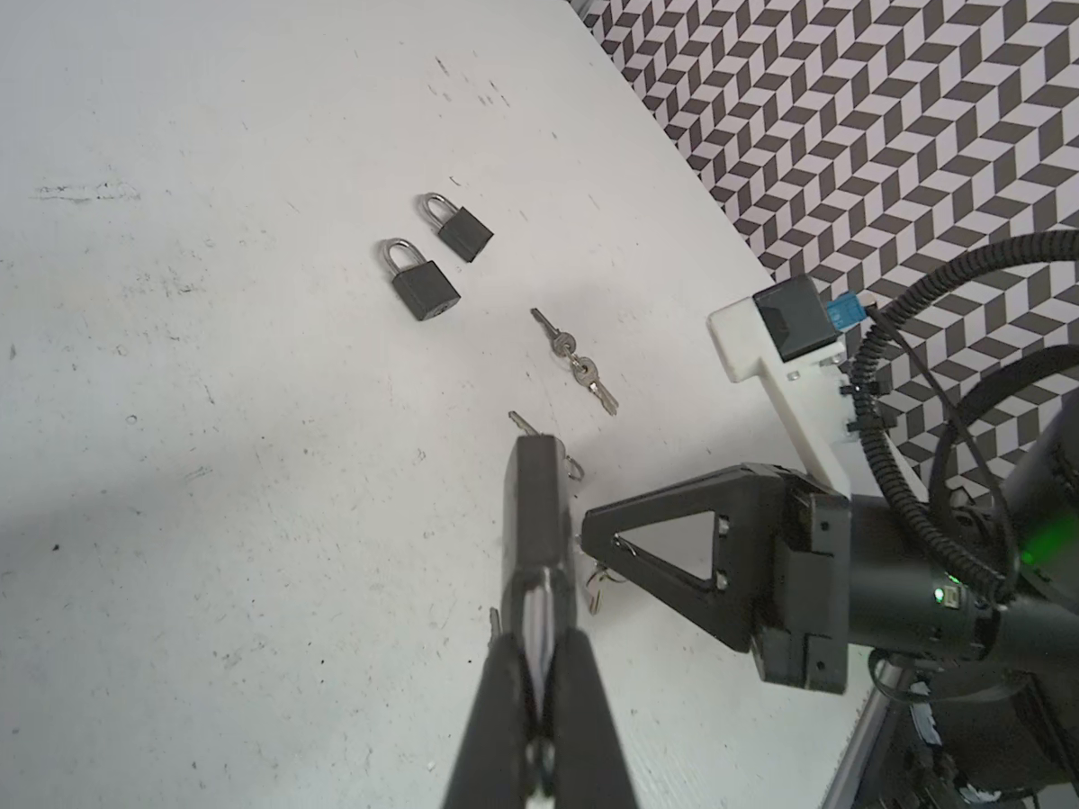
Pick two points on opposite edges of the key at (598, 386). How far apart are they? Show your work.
Physical size ≈ 4.1 cm
Edge pixels: (572, 359), (617, 405)
Size in the image = √((617 − 572)² + (405 − 359)²) = 64 px
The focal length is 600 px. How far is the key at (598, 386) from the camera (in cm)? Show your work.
Distance = focal length × physical size ÷ size in the image = 600 × 4.1 ÷ 64 = 38.4 cm
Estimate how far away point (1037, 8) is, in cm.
53.6
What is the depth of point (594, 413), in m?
0.39
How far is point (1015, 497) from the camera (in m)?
0.22
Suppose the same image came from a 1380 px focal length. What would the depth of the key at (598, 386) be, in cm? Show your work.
Distance = focal length × physical size ÷ size in the image = 1380 × 4.1 ÷ 64 = 88.4 cm
